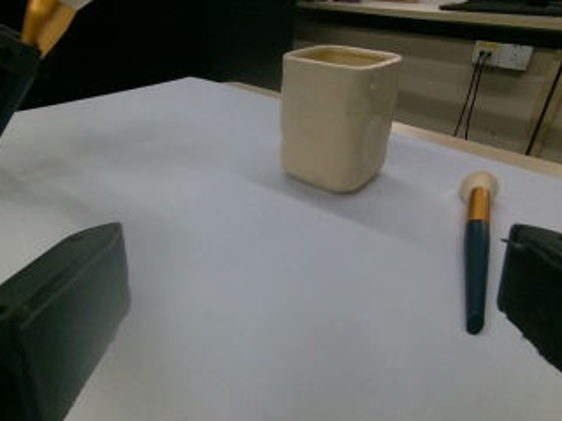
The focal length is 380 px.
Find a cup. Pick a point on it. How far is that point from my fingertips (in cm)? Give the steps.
Where the fingertips would meet: pixel (308, 231), depth ≈ 11.2 cm
Cup: pixel (339, 79), depth ≈ 28.0 cm
Ahead = object depth - fingertip depth = 28.0 - 11.2 = 16.8 cm
Right of the fingertips ≈ 3.6 cm
Down from the fingertips ≈ -10.2 cm
Straight-line distance = √(ahead² + right² + down²) = √(16.8² + 3.6² + (-10.2)²) = 20.0 cm
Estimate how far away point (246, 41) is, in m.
1.30
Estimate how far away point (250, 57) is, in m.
1.33
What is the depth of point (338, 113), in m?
0.29
